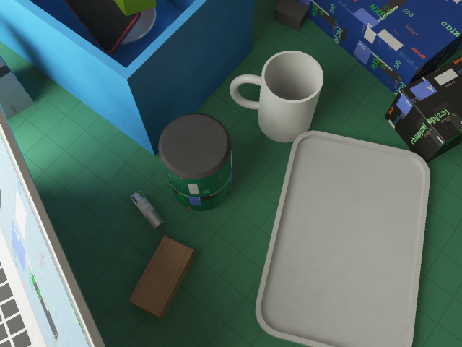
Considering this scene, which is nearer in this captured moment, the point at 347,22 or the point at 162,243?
the point at 162,243

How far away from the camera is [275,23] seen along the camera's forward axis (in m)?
0.676

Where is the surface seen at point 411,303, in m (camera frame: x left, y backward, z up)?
(-0.193, -0.518, -0.140)

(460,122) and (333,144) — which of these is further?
(333,144)

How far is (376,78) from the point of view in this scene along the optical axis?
640 millimetres

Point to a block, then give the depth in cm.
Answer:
(291, 14), 65.4 cm

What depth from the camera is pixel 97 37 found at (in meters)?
0.626

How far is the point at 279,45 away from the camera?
66.2cm

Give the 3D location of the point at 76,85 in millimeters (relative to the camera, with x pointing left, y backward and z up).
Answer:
(186, -583, 106)

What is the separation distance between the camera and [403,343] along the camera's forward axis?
0.511 m

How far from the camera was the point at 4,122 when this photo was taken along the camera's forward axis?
0.407m

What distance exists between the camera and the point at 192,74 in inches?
21.65

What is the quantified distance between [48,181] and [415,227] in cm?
44.2

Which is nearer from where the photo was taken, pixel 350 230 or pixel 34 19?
pixel 34 19

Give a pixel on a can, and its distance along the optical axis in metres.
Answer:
(197, 160), 0.477 metres

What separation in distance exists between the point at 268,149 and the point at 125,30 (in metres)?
0.233

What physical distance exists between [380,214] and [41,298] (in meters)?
0.377

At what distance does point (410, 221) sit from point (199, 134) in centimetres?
26.9

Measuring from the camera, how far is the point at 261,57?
0.655 meters
